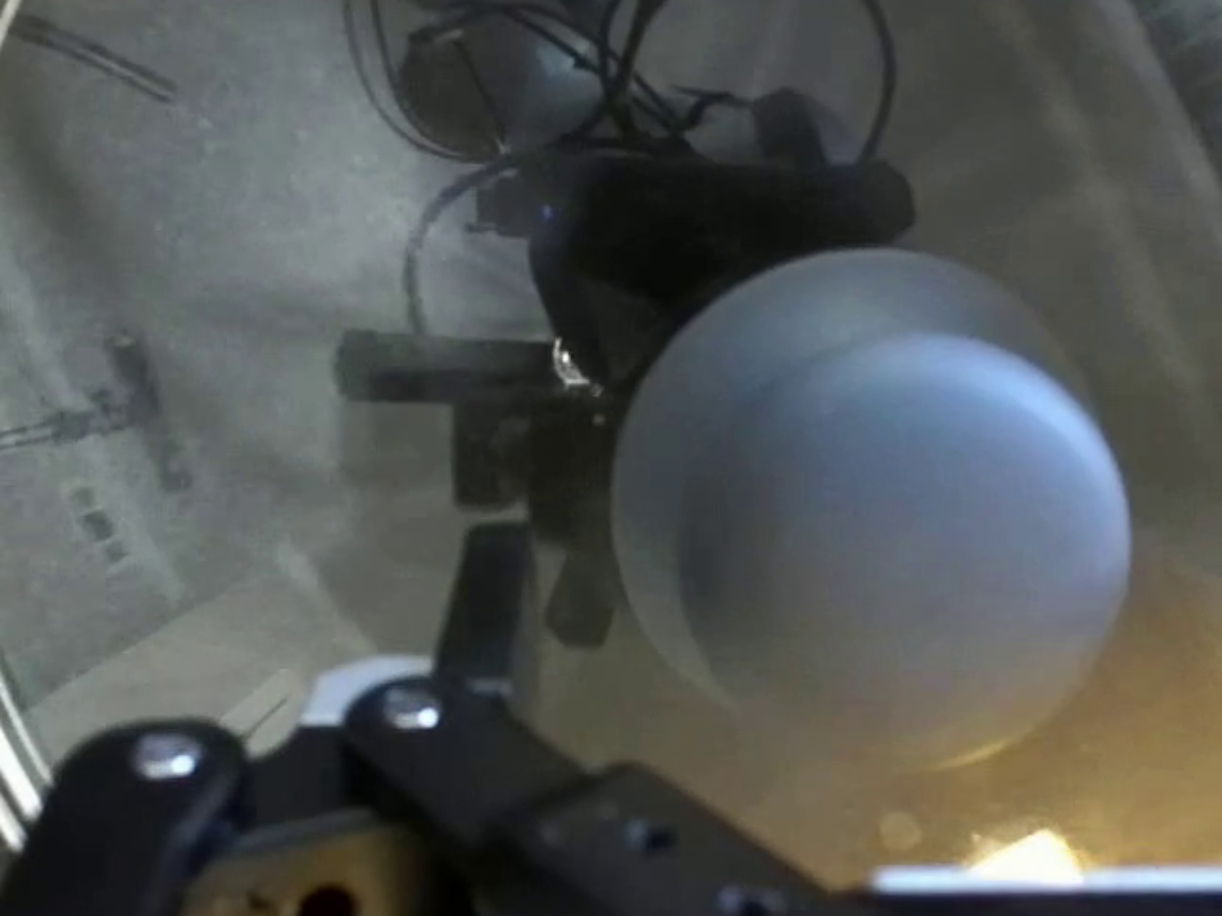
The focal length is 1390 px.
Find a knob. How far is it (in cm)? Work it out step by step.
Location: (905, 527)
Opposite edges: (742, 282), (987, 753)
Size in pixels = sqrt((987 - 742)^2 + (753 - 282)^2) = 531 px
Actual size ≈ 6.2 cm
Distance = focal length * actual size / size in pixels = 1390 * 6.2 / 531 = 16.2 cm
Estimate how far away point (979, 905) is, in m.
0.10
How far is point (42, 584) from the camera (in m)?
0.21
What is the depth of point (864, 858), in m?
0.23
